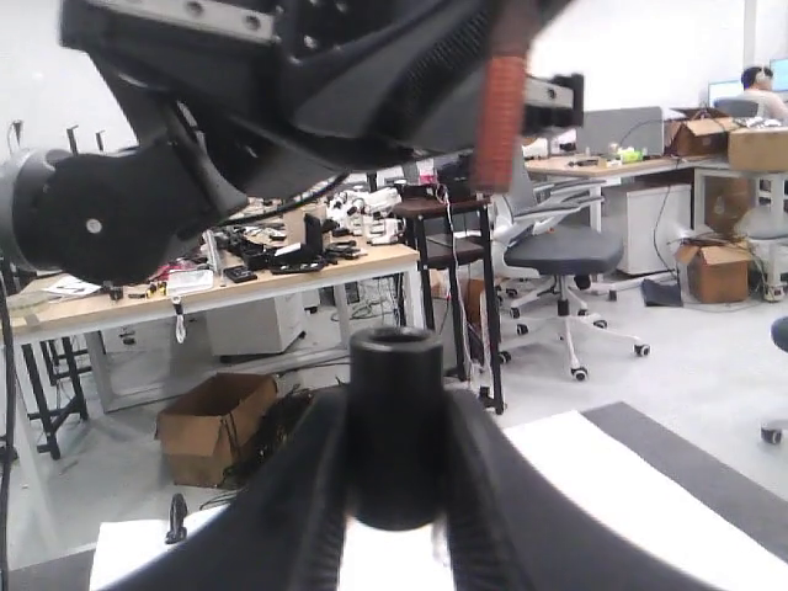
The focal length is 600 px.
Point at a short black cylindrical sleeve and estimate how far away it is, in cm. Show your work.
Position in the image: (395, 365)
Edge pixels: (392, 530), (399, 327)
Span in pixels = √((399 − 392)² + (530 − 327)²) = 203 px
Physical span ≈ 3.5 cm
Depth = focal length × physical span / span in pixels = 600 × 3.5 / 203 = 10.3 cm
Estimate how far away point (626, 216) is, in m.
3.501
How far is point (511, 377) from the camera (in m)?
2.591
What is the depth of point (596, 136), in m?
3.816
